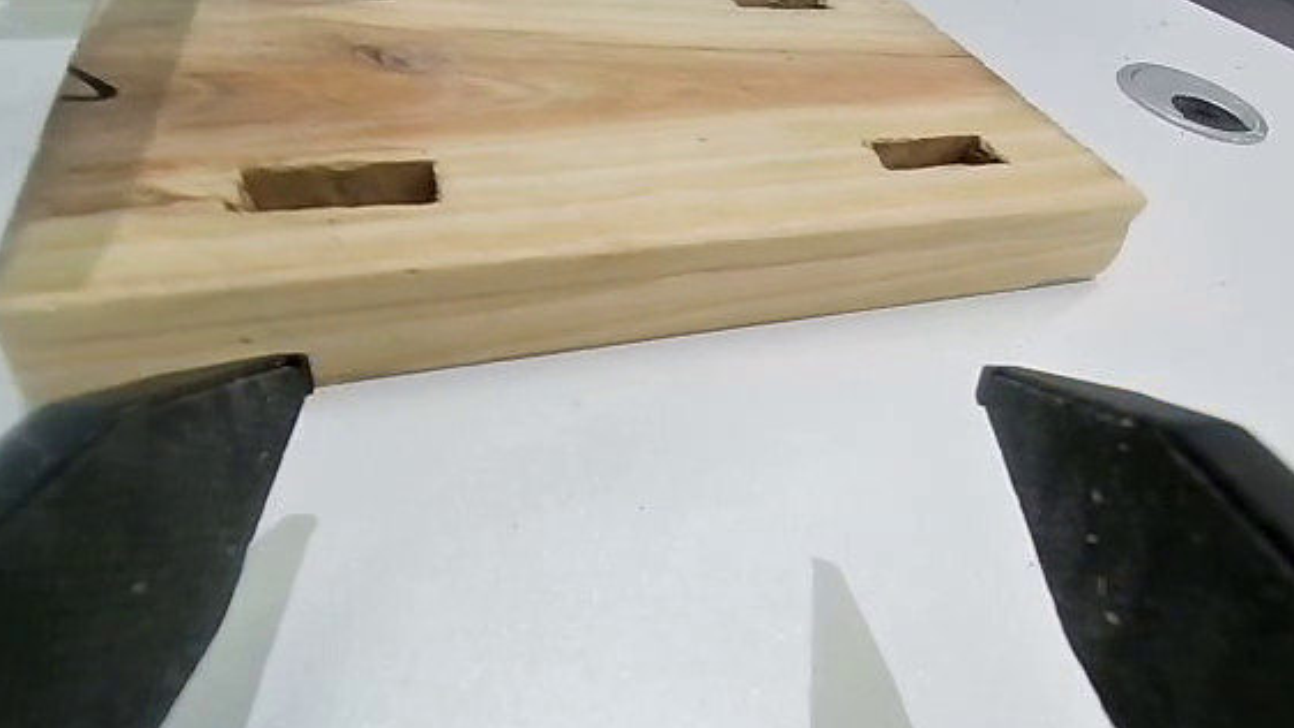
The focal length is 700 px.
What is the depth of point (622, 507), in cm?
11.4
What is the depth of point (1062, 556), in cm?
8.0
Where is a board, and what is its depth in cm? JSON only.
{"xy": [507, 160], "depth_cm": 13.6}
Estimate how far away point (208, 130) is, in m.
0.128
